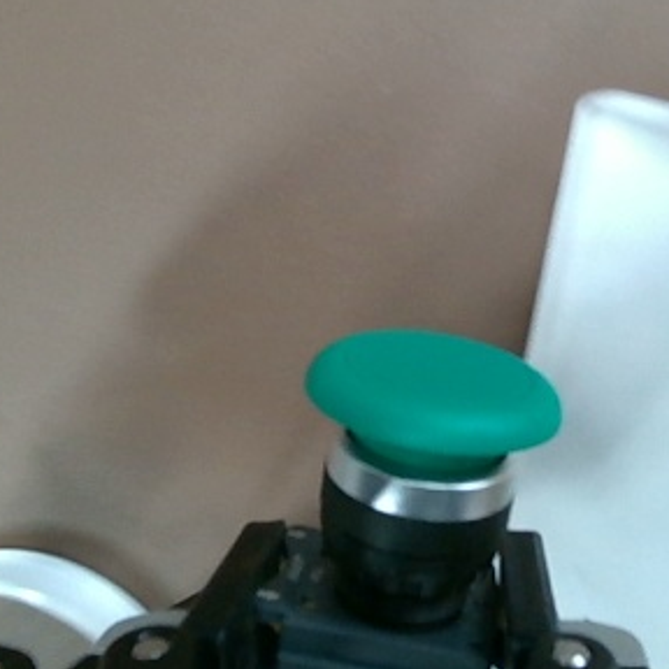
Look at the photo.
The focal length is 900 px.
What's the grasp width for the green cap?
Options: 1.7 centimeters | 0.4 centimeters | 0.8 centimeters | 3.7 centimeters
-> 3.7 centimeters
